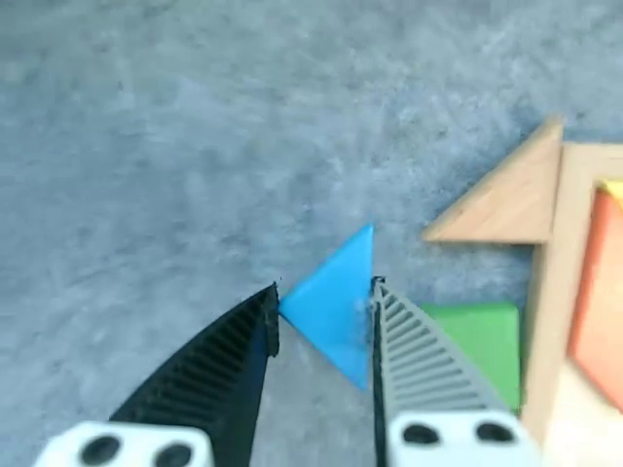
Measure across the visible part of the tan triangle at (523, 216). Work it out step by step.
True span ≈ 2.4 cm
Endpoints: (486, 174), (546, 241)
Span in the image = sqrt((546 - 486)^2 + (241 - 174)^2) = 90 px
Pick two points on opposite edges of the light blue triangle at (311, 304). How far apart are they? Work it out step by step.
True span ≈ 2.5 cm
Endpoints: (280, 303), (369, 307)
Span in the image = sqrt((369 - 280)^2 + (307 - 303)^2) = 89 px
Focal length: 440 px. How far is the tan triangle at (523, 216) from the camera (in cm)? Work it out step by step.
Depth = focal length * true span / span in the image = 440 * 2.4 / 90 = 11.7 cm
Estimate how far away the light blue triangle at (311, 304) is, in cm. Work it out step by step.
Depth = focal length * true span / span in the image = 440 * 2.5 / 89 = 12.4 cm
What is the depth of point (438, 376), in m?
0.089
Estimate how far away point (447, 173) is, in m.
0.127
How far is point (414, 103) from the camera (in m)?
0.123
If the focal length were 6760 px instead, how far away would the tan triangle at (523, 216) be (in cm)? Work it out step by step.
Depth = focal length * true span / span in the image = 6760 * 2.4 / 90 = 180.3 cm
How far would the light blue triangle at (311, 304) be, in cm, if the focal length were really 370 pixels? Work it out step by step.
Depth = focal length * true span / span in the image = 370 * 2.5 / 89 = 10.4 cm
